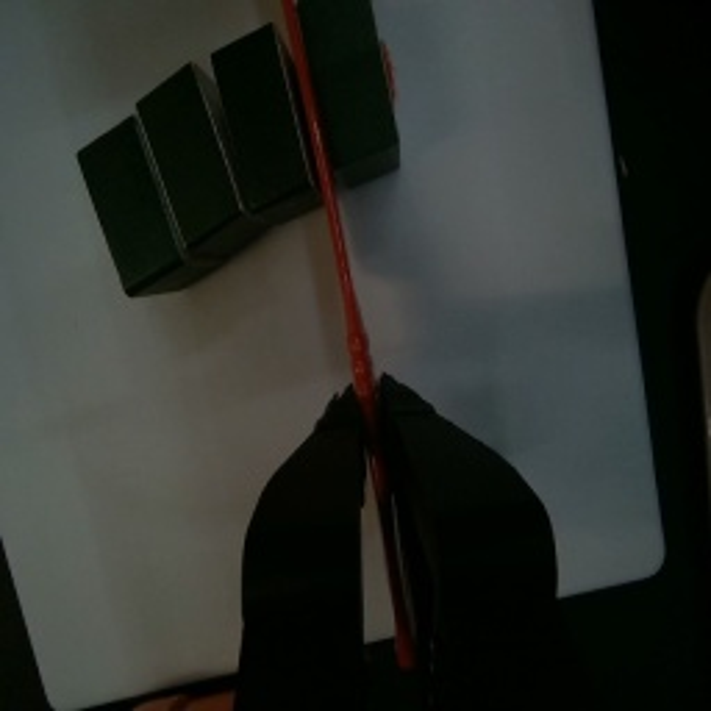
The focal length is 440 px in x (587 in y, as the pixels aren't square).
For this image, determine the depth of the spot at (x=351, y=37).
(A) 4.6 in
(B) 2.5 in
(A) 4.6 in

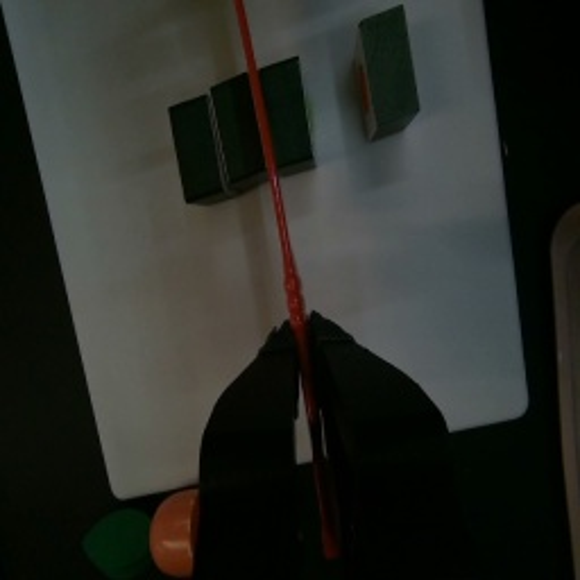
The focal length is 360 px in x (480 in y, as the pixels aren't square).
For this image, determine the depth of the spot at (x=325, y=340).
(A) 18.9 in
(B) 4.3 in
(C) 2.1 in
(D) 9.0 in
(B) 4.3 in

